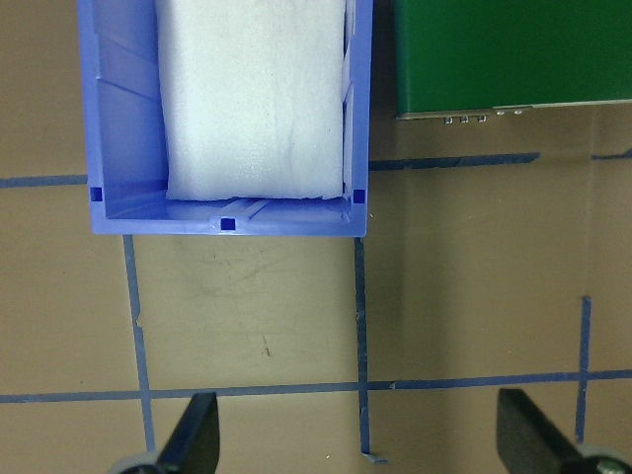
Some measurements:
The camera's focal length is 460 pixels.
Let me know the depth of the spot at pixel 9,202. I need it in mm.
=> 469 mm
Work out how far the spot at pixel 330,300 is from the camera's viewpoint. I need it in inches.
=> 19.1 in
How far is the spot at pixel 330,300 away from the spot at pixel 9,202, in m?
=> 0.346 m
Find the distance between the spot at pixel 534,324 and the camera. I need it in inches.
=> 19.2 in
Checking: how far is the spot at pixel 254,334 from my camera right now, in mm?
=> 492 mm
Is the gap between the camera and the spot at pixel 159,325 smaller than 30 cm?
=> no
